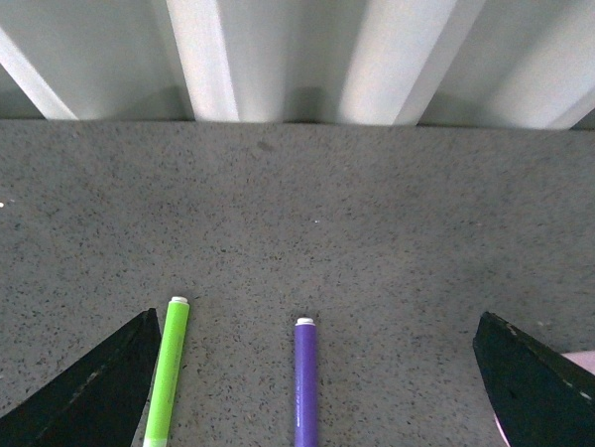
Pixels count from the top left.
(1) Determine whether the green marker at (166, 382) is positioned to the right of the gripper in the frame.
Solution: no
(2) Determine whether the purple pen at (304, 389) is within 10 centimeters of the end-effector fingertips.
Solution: no
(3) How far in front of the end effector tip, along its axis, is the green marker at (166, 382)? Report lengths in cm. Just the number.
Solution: 11.3
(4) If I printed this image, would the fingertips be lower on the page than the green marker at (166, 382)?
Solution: no
